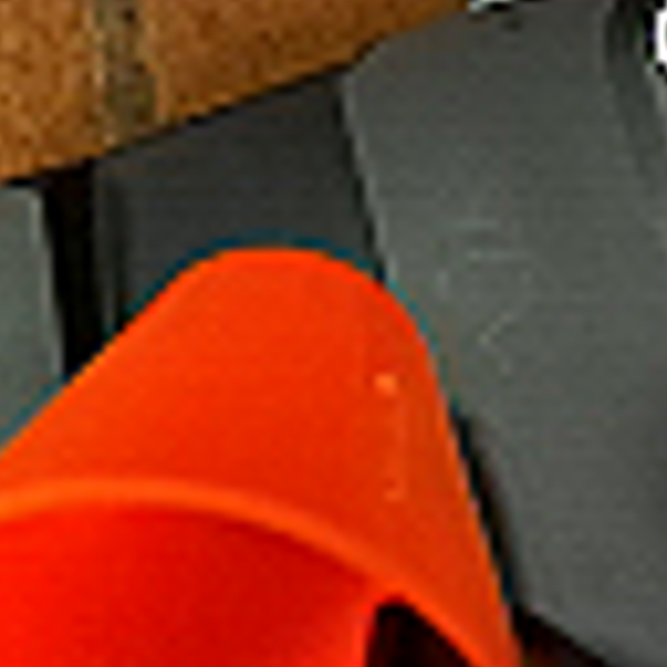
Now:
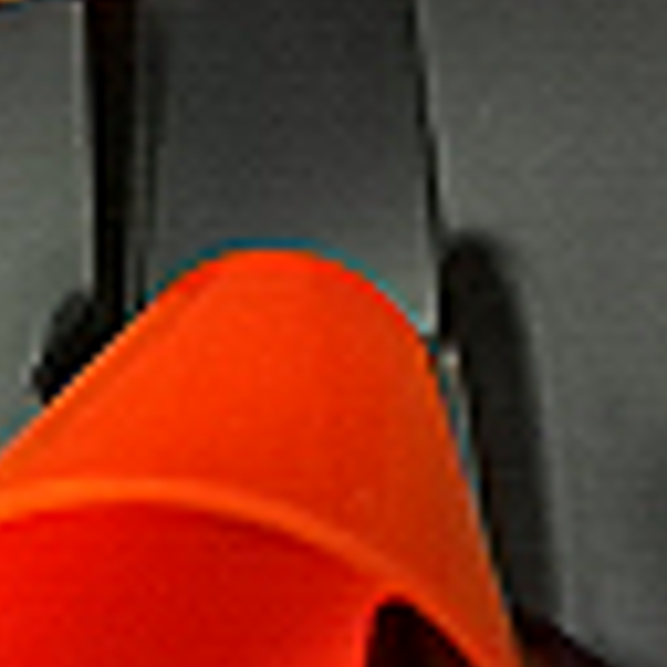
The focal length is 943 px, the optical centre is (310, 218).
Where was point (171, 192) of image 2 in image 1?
hidden
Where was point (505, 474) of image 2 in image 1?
hidden
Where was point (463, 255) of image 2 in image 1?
hidden
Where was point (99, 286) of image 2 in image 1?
hidden
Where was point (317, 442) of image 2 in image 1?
on the gripper
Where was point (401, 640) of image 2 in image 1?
on the gripper
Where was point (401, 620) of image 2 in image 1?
on the gripper
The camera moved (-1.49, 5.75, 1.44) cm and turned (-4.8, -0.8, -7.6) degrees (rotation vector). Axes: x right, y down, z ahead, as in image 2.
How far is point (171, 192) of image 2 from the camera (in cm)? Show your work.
Same point in image 1: hidden, so can't triangulate
Estimated depth ≈ 54.4 cm
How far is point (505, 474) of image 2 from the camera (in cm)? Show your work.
Same point in image 1: hidden, so can't triangulate
Estimated depth ≈ 43.5 cm
